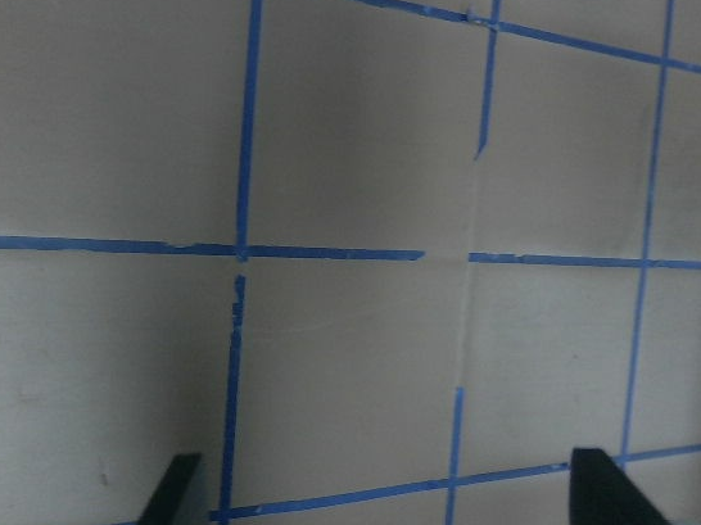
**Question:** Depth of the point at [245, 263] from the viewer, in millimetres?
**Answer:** 523 millimetres

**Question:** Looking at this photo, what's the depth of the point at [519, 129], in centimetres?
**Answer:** 62.9 centimetres

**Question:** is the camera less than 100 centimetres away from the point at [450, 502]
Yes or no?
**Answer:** Yes

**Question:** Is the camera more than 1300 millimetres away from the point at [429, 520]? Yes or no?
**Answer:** No

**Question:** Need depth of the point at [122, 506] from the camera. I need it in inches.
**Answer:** 19.7 inches

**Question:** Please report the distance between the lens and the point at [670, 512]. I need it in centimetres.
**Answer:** 78.9 centimetres

